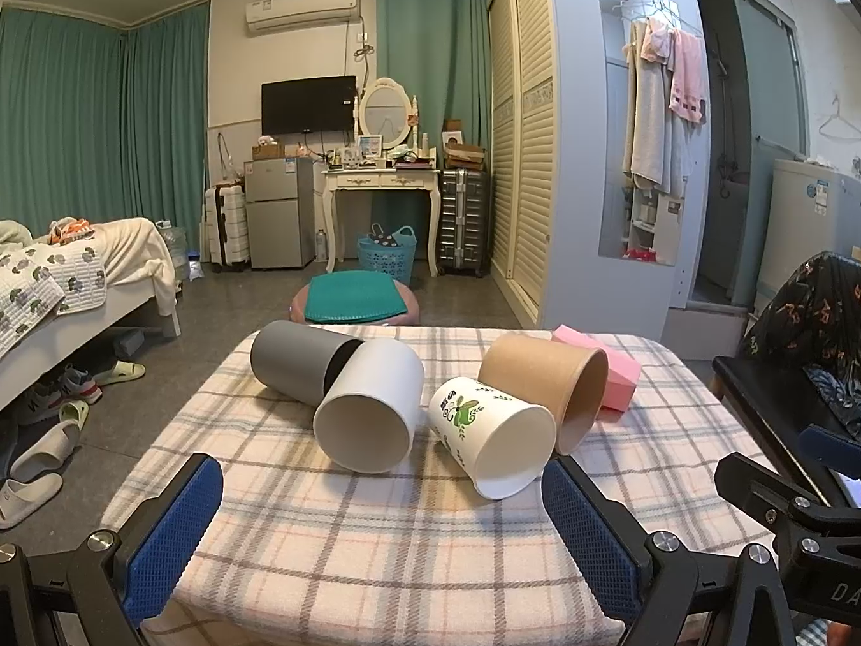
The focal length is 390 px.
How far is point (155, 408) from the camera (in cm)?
119.4
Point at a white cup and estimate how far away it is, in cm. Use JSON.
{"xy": [496, 435], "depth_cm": 22.8}
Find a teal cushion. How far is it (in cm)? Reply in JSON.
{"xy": [350, 294], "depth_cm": 77.4}
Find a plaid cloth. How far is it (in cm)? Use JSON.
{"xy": [315, 562], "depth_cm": 20.8}
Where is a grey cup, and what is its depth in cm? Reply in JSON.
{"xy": [297, 360], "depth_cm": 33.1}
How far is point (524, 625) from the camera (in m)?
0.162
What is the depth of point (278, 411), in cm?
35.3
